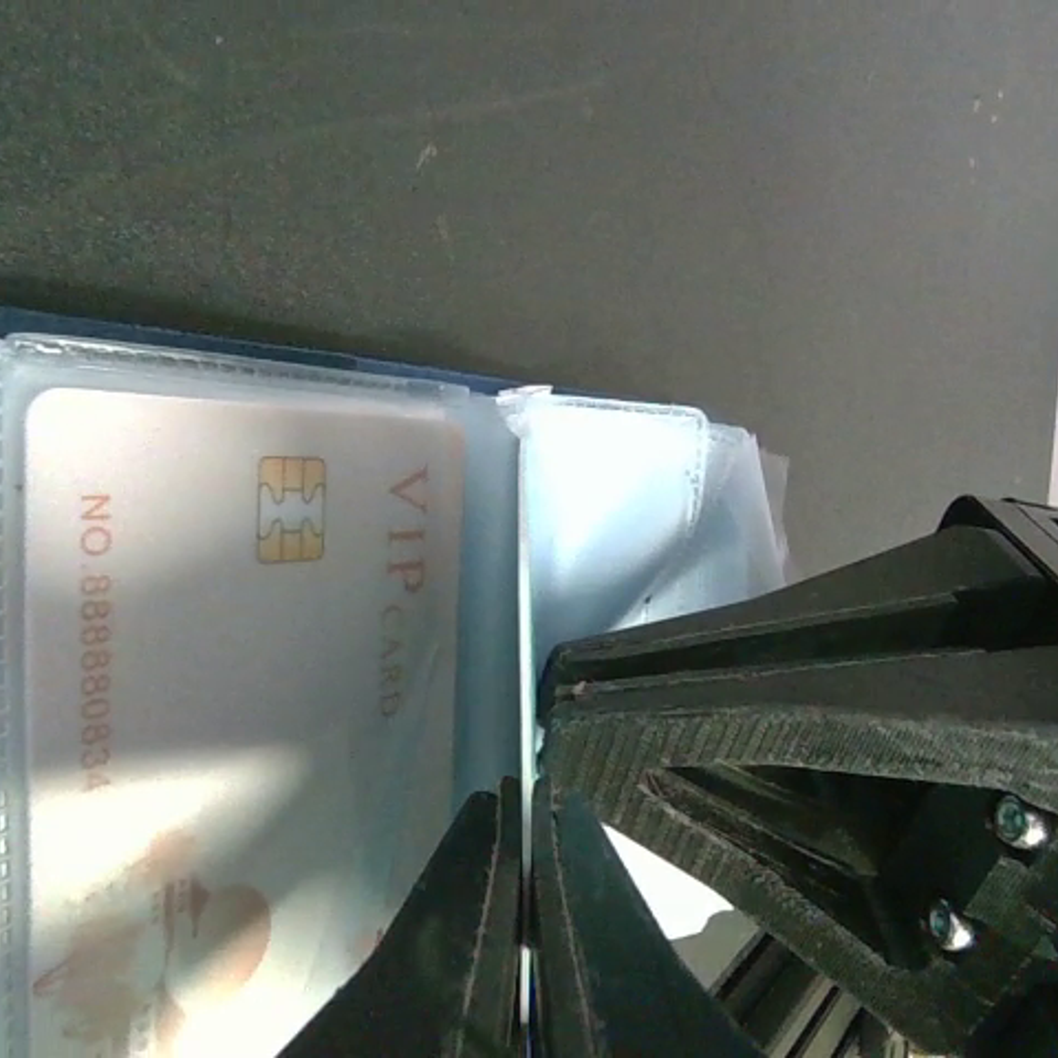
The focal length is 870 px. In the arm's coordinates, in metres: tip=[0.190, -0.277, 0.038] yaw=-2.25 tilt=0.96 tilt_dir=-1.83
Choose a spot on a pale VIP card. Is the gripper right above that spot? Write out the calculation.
Pale VIP card: pixel (232, 706)
Where the gripper would land: (391, 787)
Error right in the image ≈ -0.022 m
Error up in the image ≈ 0.016 m
Image right, in the arm's axes = (cos(yaw), sin(yaw)) = (cos(-2.25), sin(-2.25)) = (-0.628, -0.778)
Image up, in the arm's axes = (-sin(yaw), cos(yaw)) = (0.778, -0.628)
Move = error right × image right + error up × image up = -0.022 × (-0.628, -0.778) + 0.016 × (0.778, -0.628) = (0.026, 0.007) m
New position = tip + move = (0.190, -0.277) + (0.026, 0.007) = (0.216, -0.270) m
Distance to move = √(0.026² + 0.007²) = 0.027 m
Lined up (within 0.02 m)? 0.027 ≥ 0.02, so no
